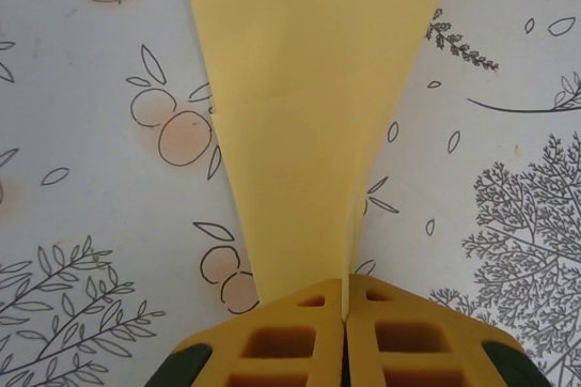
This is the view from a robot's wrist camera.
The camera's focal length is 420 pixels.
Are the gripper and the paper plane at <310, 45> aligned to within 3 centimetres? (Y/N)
N
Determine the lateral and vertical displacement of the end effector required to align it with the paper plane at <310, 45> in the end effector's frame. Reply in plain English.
You'd move 0.9 centimetres to the left and 5.0 centimetres up.
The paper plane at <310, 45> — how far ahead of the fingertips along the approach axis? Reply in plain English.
Around 2.9 centimetres to go.
